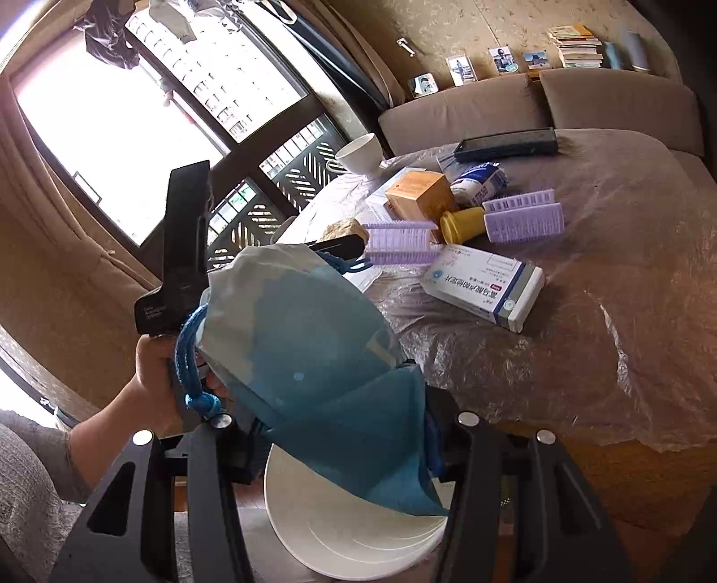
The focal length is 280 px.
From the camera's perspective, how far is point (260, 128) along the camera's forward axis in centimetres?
116.6

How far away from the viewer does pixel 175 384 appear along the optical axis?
0.18m

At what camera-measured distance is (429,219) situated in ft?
0.81

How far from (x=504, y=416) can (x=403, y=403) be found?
0.330 feet

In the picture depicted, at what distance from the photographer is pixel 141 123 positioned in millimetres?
819

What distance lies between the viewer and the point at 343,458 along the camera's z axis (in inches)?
3.14

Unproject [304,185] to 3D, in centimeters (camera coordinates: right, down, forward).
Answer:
(-24.8, -69.3, 153.0)

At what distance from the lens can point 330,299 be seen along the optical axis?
0.09 meters

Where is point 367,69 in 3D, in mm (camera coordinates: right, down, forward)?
(118, -1300, 1133)

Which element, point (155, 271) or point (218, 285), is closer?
point (218, 285)

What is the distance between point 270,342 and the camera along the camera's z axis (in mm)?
81

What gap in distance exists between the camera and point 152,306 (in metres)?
0.15

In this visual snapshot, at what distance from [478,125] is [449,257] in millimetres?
1308

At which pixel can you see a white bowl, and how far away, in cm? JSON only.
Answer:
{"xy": [341, 534], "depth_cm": 29.5}

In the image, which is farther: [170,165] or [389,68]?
[389,68]

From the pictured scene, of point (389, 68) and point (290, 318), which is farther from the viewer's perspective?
point (389, 68)

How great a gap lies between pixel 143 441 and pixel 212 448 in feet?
0.08

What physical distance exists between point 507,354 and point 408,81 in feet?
5.75
